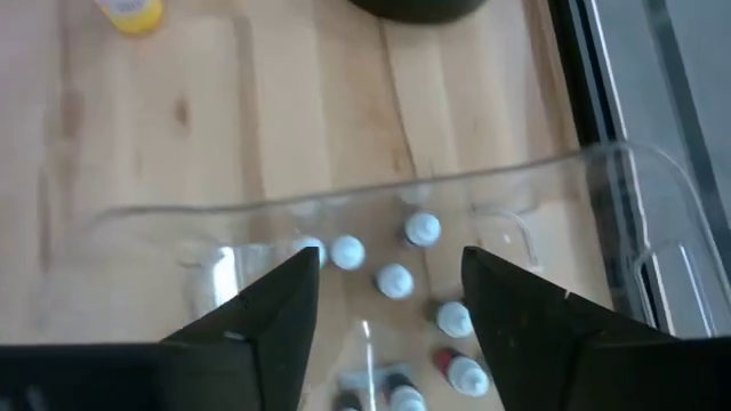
<question>In a frame centered on the small bottle located at x=460, y=369 with image x pointing right, is the x coordinate of the white cap located at x=346, y=249 positive or negative?</question>
<answer>negative</answer>
<question>Which of the white cap located at x=346, y=249 or the small bottle located at x=460, y=369 has the larger y coordinate if y increases upward in the image?</question>
<answer>the white cap</answer>
<question>Scanning the photo from top to bottom, which of the white cap located at x=346, y=249 or the small bottle located at x=460, y=369 would you reach last?</question>
<answer>the small bottle</answer>
<question>Does a tool sliding straight from the white cap located at x=346, y=249 to the small bottle located at x=460, y=369 move toward the image's left edge?</question>
<answer>no</answer>
